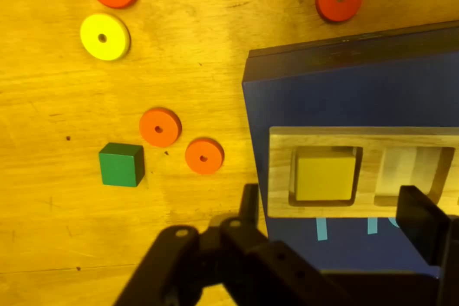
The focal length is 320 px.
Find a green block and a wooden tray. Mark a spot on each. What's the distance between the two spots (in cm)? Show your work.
Green block: at (119, 167), depth ≈ 29.3 cm
Wooden tray: at (369, 174), depth ≈ 17.9 cm
Gap in the image plane ≈ 19.5 cm
Depth gap = 29.3 − 17.9 = 11.4 cm
Distance = √(gap in the image plane² + depth gap²) = √(19.5² + 11.4²) = 22.6 cm
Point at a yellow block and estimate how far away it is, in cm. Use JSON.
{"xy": [325, 178], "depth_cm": 18.0}
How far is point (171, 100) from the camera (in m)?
0.291
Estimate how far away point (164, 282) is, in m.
0.088
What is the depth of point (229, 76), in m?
0.284
